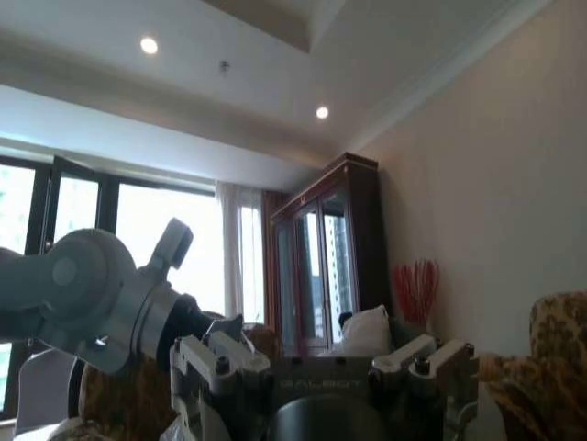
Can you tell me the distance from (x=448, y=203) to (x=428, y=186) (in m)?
0.220

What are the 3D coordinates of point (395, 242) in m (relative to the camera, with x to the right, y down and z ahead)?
(0.944, 0.123, 2.852)

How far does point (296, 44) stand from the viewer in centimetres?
237.1

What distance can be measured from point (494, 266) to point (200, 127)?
105.56 inches

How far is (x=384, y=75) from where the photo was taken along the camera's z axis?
2.716m

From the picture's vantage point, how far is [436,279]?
2.442 metres

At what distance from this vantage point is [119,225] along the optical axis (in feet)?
12.135

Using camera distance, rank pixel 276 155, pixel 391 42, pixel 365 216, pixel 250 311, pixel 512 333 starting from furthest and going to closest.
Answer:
pixel 250 311 > pixel 276 155 > pixel 365 216 > pixel 391 42 > pixel 512 333

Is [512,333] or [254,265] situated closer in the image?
[512,333]

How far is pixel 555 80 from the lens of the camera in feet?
6.146

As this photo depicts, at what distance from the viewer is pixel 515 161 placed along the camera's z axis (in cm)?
202.7

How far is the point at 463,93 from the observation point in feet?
7.786

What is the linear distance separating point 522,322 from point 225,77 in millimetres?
2642

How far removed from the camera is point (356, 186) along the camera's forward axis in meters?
2.859

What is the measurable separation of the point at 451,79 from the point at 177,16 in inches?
85.31

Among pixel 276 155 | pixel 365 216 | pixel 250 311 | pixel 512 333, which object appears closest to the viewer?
pixel 512 333

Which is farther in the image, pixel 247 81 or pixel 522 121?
pixel 247 81

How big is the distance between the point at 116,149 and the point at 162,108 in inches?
27.83

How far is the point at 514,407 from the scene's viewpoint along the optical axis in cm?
120.3

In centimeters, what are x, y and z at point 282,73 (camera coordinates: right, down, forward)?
(-12.2, -100.2, 263.6)

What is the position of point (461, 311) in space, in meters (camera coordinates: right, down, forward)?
(1.247, 0.493, 2.250)

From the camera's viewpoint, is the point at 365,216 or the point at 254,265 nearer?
the point at 365,216

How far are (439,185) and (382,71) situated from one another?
0.899m
